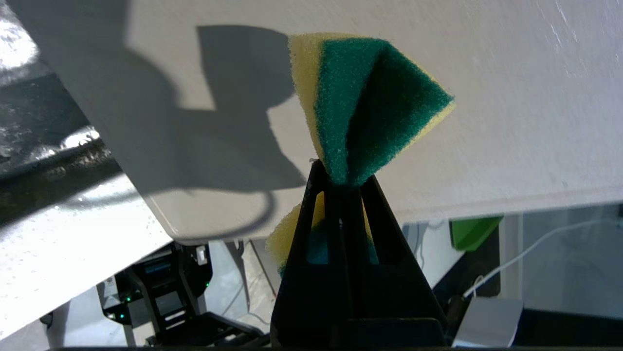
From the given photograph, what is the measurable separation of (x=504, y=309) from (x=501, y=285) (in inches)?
28.82

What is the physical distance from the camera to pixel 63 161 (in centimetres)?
47.9

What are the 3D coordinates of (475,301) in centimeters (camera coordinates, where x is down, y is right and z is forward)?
(19.6, 26.2, 50.0)

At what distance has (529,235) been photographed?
0.99m

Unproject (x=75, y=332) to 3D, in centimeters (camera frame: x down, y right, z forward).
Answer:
(42.4, -65.3, 86.5)

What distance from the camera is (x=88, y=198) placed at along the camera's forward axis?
33.2 cm

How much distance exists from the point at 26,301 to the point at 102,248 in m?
0.08

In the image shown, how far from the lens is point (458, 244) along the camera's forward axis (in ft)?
2.71

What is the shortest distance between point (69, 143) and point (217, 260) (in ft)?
2.27

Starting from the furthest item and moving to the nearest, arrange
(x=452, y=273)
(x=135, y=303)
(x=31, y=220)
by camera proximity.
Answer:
1. (x=135, y=303)
2. (x=452, y=273)
3. (x=31, y=220)

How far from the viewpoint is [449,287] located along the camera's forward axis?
840 millimetres

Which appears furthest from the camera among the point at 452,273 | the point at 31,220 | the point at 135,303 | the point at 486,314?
the point at 135,303

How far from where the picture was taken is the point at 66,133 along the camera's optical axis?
0.48 metres

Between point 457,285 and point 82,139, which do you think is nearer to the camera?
point 82,139

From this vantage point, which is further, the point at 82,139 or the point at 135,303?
the point at 135,303

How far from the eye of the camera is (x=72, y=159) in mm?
487

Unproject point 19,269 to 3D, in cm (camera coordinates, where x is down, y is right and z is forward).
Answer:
(8.9, -28.7, 30.8)

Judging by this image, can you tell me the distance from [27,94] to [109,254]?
29.4cm

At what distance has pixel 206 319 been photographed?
83.5 centimetres

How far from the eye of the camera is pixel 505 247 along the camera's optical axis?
3.332ft

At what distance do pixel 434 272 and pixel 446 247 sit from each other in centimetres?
7.0

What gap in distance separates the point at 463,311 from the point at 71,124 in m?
0.68
